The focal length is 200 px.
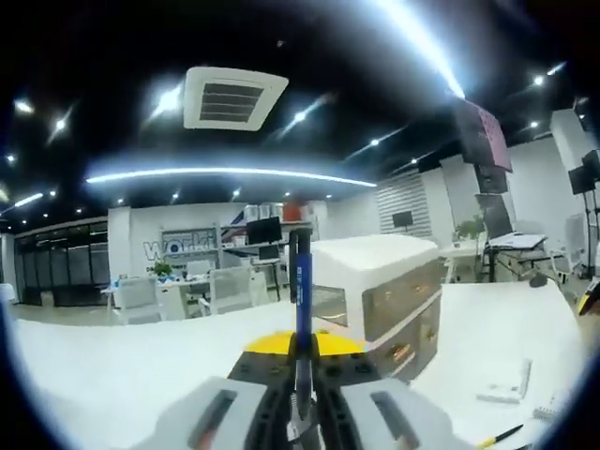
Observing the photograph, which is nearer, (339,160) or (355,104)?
(355,104)

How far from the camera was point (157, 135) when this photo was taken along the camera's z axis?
1929 millimetres

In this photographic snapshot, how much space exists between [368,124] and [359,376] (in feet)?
11.303

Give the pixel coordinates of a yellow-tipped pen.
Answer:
(496,439)

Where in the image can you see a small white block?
(506, 384)

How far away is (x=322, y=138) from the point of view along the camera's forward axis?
308.1 centimetres

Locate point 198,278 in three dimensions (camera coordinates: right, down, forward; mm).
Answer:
(-1497, 573, 2471)

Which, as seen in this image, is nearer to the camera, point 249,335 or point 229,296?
point 249,335

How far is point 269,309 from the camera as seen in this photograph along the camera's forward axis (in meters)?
0.834

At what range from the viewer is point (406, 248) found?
25.6cm

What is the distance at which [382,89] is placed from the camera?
6.208 ft

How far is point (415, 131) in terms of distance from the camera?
287.0 centimetres

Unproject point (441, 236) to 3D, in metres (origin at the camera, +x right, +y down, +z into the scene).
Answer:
(3.362, -0.039, 4.030)

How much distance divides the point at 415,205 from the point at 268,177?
12.461ft

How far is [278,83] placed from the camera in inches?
54.82

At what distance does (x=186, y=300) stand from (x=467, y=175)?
6.121 meters

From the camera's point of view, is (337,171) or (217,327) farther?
(337,171)

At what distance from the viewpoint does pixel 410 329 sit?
8.55 inches

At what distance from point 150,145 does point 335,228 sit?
558.5cm
